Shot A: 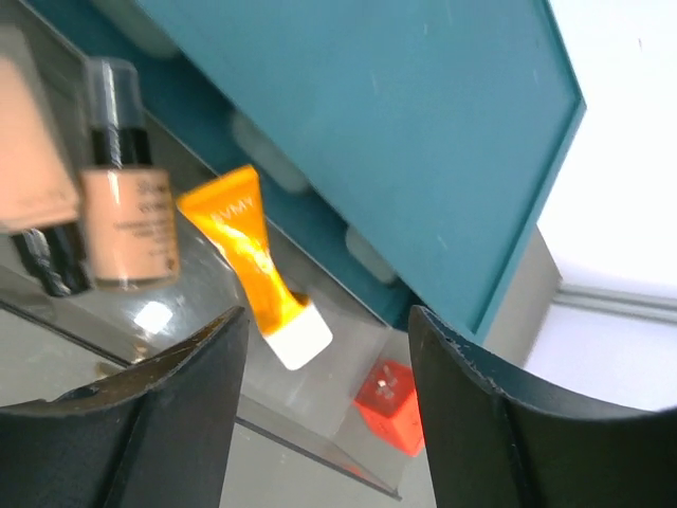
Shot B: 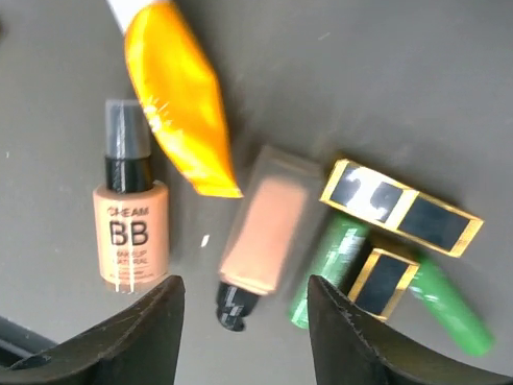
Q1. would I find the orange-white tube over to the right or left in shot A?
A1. left

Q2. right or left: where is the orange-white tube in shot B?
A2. left

